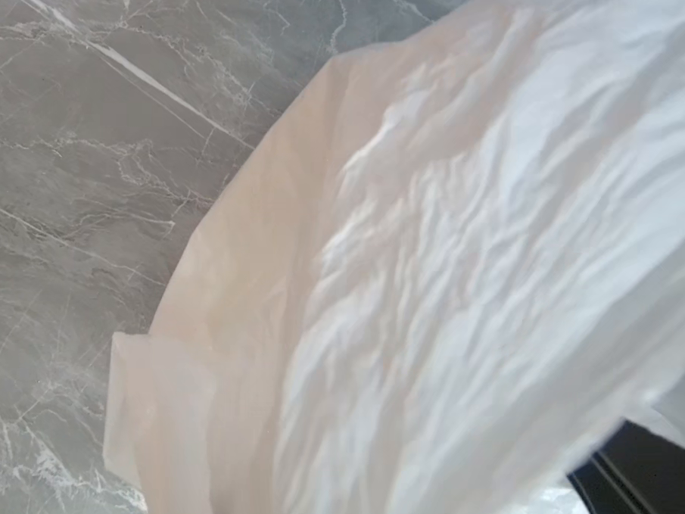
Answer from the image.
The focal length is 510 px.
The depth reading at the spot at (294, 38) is 34.1 centimetres.
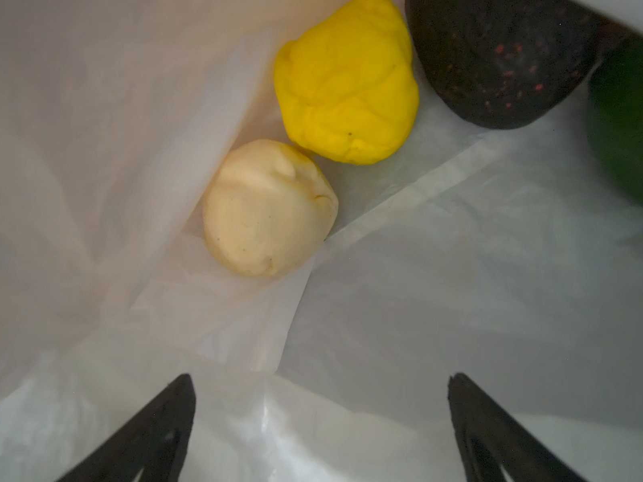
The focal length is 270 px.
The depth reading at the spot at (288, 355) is 18.6 centimetres.
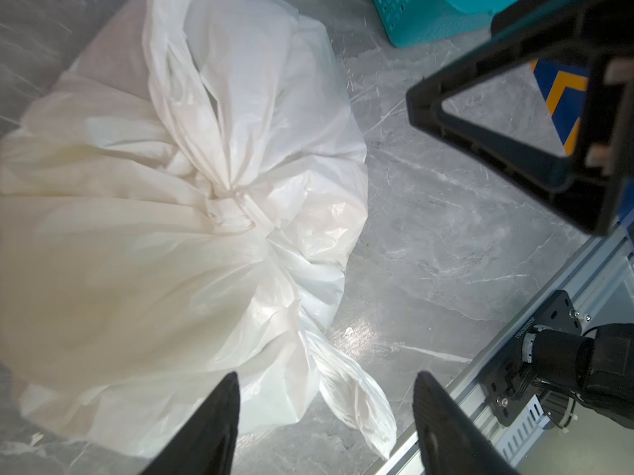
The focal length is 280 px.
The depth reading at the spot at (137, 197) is 15.0 centimetres.
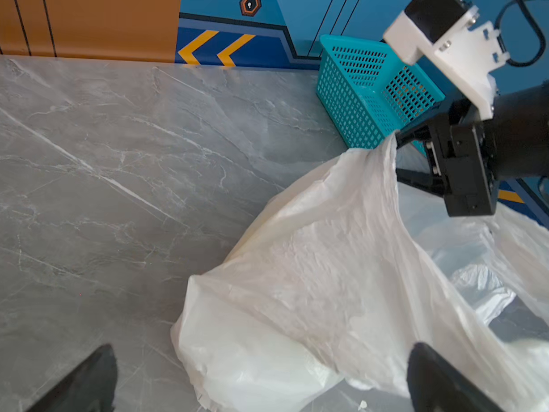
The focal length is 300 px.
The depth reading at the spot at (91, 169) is 39.2 centimetres.
